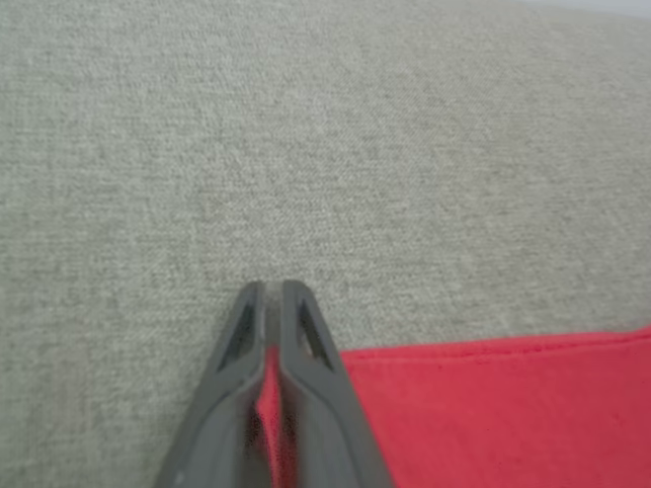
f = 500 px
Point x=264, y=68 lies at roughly 0.13 m from the camera.
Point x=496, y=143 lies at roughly 0.14 m from the camera.
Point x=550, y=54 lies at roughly 0.18 m from the camera.
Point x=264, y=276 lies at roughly 0.09 m from the camera.
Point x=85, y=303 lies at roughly 0.08 m from the camera.
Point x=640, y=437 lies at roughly 0.10 m from the camera.
